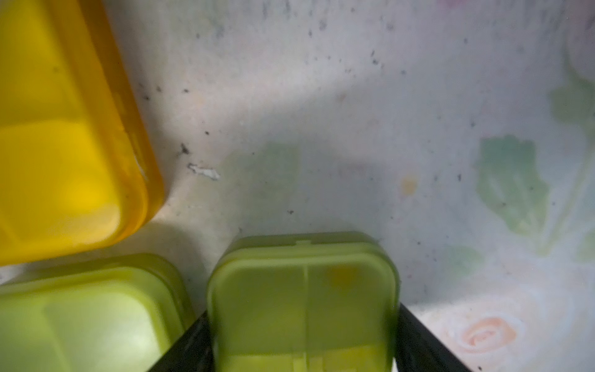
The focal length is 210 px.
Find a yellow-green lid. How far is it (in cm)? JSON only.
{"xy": [323, 321], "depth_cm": 7.4}
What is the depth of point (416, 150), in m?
0.084
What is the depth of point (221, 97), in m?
0.075
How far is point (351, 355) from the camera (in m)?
0.077
